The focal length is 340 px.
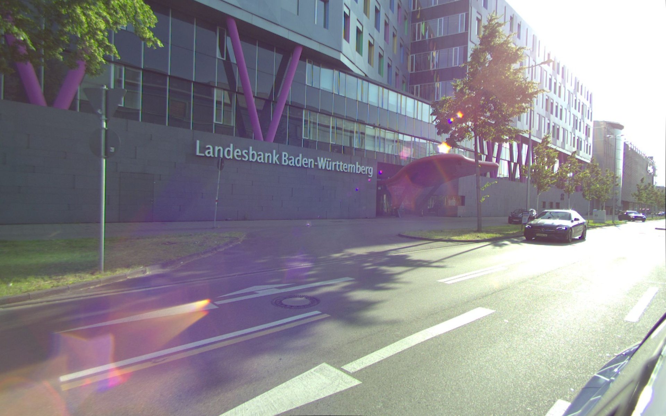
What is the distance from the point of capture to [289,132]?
2482cm

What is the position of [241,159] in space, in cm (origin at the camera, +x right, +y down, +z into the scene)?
(-526, -257, 2090)

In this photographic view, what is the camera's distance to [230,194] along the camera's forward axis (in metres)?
20.5

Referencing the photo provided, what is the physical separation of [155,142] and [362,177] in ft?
51.4

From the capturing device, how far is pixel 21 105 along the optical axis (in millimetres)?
14278

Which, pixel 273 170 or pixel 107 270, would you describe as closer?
pixel 107 270

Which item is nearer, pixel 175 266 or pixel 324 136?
pixel 175 266

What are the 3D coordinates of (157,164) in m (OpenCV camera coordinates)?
(-8.84, -1.97, 17.80)

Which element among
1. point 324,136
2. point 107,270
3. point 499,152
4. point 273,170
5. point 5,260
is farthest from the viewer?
point 499,152

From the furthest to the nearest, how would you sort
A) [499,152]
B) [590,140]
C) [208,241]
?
1. [590,140]
2. [499,152]
3. [208,241]

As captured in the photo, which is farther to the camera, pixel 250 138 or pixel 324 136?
pixel 324 136

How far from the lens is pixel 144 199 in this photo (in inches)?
686

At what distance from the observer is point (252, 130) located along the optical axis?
2183 cm

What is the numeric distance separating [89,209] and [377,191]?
977 inches

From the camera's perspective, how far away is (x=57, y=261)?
7773mm

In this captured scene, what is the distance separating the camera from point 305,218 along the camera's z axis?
24076mm

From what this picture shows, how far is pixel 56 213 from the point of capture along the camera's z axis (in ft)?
49.6

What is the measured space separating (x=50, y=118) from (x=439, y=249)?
16.9 metres

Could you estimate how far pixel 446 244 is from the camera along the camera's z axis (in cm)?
1321

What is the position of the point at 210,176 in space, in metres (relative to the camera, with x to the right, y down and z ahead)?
(-6.75, -1.51, 19.72)

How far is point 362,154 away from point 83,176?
2006 centimetres

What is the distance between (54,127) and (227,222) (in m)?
8.63

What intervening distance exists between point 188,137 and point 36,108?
20.7 feet
